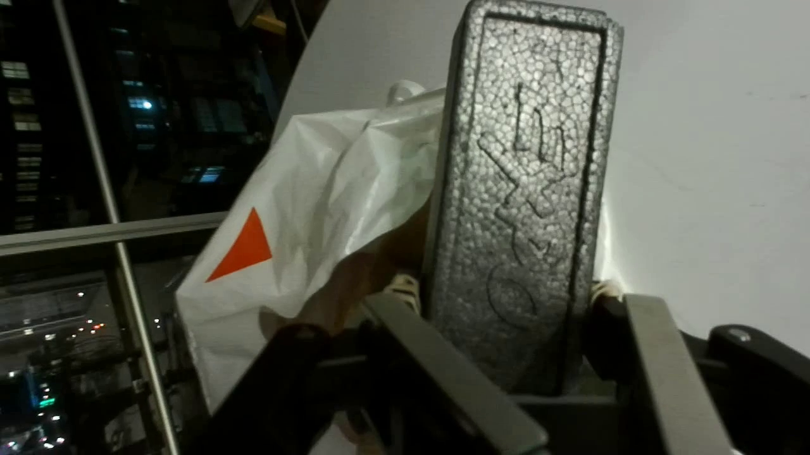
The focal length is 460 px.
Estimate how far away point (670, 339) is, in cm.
10.8
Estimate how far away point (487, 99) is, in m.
0.131
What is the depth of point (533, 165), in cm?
13.3
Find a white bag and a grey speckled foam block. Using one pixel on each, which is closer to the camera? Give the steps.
White bag: pixel (338, 185), depth ≈ 21.0 cm
Grey speckled foam block: pixel (533, 79), depth ≈ 13.1 cm
Comparison: 13.1 < 21.0
Closer: grey speckled foam block
